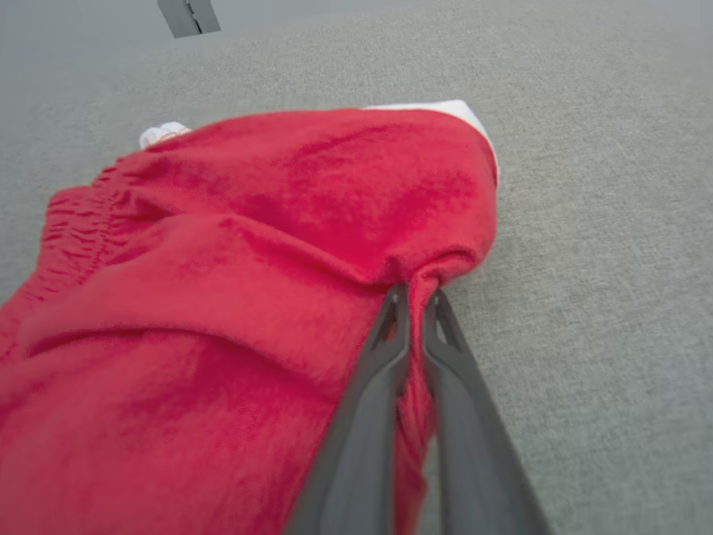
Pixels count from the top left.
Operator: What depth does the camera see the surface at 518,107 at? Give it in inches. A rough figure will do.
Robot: approximately 7 inches
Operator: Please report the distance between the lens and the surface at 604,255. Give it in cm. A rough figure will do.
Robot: approximately 13 centimeters
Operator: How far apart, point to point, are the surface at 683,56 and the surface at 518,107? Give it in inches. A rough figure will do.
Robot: approximately 5 inches
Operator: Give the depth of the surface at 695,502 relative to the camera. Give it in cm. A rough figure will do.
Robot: approximately 8 centimeters
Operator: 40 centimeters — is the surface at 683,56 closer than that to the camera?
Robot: yes
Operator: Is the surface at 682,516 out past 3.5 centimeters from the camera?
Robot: yes
